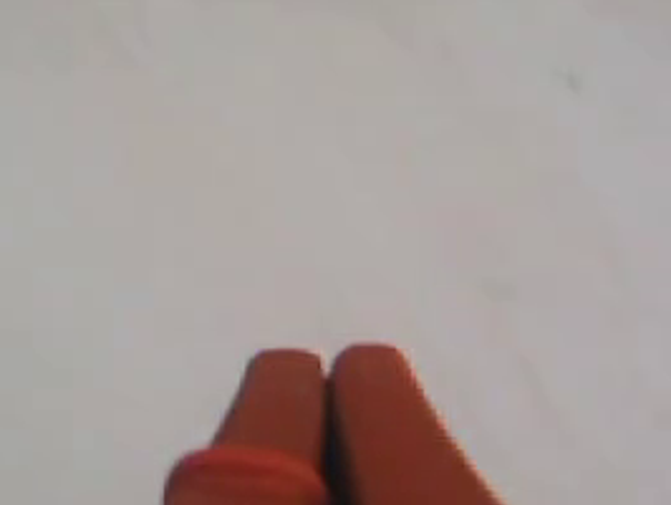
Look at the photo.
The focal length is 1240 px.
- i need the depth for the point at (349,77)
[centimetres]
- roughly 28.1 centimetres
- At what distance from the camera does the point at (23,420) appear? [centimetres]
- roughly 26.0 centimetres
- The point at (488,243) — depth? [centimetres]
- roughly 27.2 centimetres
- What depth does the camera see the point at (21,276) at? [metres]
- roughly 0.267 metres
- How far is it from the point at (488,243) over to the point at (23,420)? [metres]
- roughly 0.104 metres
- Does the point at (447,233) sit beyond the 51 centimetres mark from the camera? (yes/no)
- no
